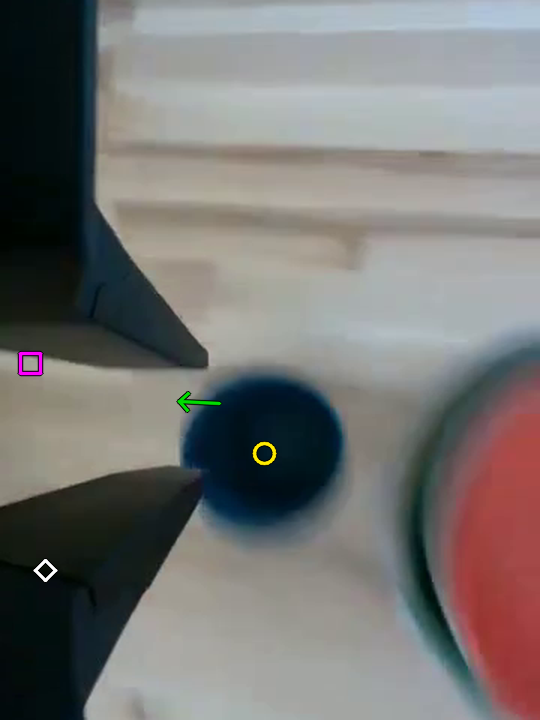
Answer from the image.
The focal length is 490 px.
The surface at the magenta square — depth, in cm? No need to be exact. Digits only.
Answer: 37
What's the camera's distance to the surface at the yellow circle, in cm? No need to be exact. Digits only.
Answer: 33
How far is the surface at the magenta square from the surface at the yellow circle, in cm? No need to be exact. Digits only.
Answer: 19
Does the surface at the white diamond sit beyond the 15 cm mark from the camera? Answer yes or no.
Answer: No.
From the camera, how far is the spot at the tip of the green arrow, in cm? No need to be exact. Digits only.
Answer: 34
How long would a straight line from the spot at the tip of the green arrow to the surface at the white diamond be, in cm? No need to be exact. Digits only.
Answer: 29
